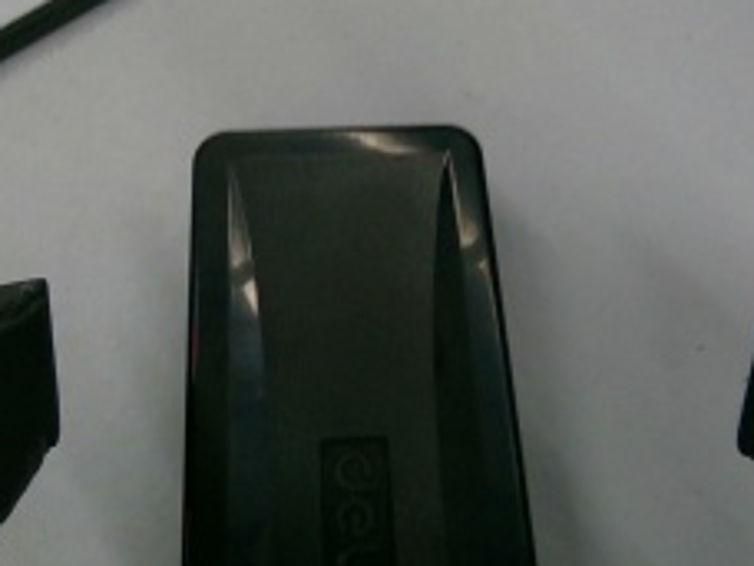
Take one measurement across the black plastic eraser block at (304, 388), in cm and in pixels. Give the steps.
Actual size: about 4.7 cm
Endpoints: (190, 388), (510, 388)
Apparent size = 510 - 190 = 320 px
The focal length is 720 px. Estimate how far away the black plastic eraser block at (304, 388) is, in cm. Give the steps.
Distance = focal length * actual size / apparent size = 720 * 4.7 / 320 = 10.6 cm
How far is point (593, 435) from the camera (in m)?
0.133
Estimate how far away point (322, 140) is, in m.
0.121
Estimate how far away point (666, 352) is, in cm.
13.9
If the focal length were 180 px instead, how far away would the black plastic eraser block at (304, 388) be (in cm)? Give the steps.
Distance = focal length * actual size / apparent size = 180 * 4.7 / 320 = 2.6 cm
